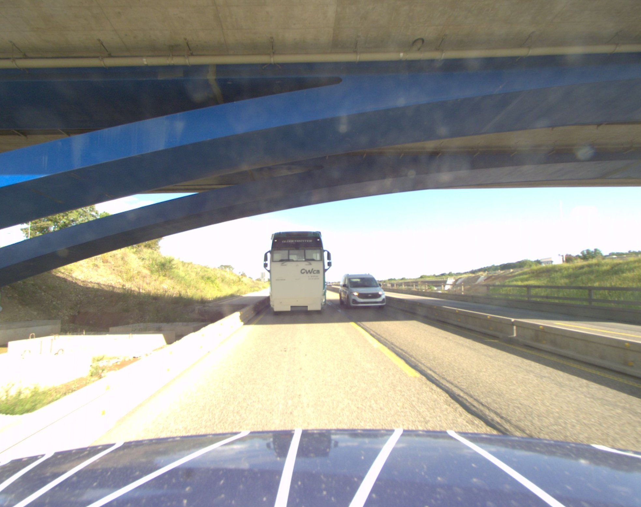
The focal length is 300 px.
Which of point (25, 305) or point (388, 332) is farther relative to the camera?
point (25, 305)

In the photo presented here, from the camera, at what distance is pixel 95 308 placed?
17072 millimetres

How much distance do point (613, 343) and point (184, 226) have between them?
571 inches

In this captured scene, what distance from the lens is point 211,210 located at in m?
12.1

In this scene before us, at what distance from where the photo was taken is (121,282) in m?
22.0

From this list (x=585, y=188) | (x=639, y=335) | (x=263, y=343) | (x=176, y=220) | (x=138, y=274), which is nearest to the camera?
(x=263, y=343)

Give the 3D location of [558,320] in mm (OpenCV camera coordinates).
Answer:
(9268, 2669, 12221)

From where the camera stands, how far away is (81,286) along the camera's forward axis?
65.4 feet

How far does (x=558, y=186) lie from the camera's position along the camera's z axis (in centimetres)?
1808

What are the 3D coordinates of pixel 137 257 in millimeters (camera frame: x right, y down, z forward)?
(-17145, 361, 26526)

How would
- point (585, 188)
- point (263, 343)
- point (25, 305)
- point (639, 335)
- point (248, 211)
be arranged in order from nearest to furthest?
1. point (263, 343)
2. point (639, 335)
3. point (248, 211)
4. point (25, 305)
5. point (585, 188)

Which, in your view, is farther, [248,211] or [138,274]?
[138,274]

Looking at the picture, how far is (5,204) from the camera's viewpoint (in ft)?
23.6

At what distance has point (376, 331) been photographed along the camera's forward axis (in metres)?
9.22

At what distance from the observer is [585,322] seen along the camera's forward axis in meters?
12.1

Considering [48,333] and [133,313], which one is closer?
[48,333]

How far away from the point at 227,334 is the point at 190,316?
10.0m

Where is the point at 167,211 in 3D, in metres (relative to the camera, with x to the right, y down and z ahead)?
(-6.33, -1.70, 11.95)

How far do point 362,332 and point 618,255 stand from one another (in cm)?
7183

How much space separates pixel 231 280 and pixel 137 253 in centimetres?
1984

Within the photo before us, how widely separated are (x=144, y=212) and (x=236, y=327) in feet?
21.7

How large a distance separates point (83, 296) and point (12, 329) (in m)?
8.82

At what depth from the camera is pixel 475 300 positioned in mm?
21130
